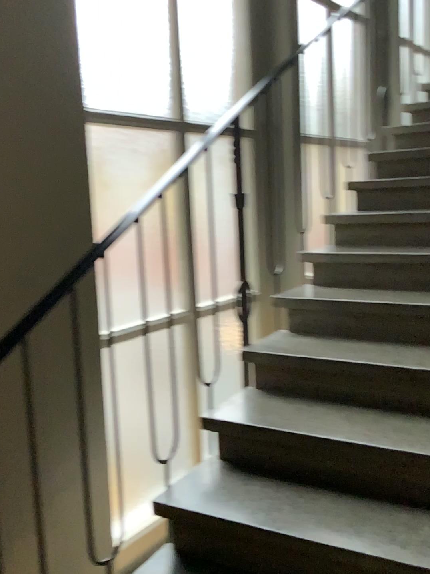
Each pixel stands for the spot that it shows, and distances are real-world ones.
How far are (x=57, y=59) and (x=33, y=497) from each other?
1.36 metres

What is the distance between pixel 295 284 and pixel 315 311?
474 mm

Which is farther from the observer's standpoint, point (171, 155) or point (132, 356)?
point (171, 155)

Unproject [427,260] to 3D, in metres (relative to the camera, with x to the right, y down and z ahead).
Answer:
(0.91, -0.11, 2.73)

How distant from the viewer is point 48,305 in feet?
5.46

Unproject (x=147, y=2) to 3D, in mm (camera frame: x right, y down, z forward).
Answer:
(-294, -1246, 2727)

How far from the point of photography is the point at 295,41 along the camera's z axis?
329 cm

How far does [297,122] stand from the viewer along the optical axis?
10.3ft

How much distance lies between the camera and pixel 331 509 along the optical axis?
6.06 feet

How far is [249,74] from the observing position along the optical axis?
131 inches

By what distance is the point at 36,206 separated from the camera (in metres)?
1.91

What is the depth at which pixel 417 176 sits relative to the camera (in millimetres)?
3342

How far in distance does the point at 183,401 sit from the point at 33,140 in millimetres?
962

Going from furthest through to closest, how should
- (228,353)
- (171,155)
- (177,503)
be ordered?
1. (171,155)
2. (228,353)
3. (177,503)

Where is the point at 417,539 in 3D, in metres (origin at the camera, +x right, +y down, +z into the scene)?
(0.52, 0.65, 1.68)

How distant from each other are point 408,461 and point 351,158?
242 centimetres

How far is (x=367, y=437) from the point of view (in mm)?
1953

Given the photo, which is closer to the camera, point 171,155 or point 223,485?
point 223,485

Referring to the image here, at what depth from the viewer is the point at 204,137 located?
2.64m

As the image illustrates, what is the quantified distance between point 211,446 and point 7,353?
816mm

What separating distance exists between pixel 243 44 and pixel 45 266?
1.95 meters

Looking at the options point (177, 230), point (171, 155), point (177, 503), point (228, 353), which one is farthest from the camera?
point (171, 155)

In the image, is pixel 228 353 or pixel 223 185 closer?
pixel 228 353
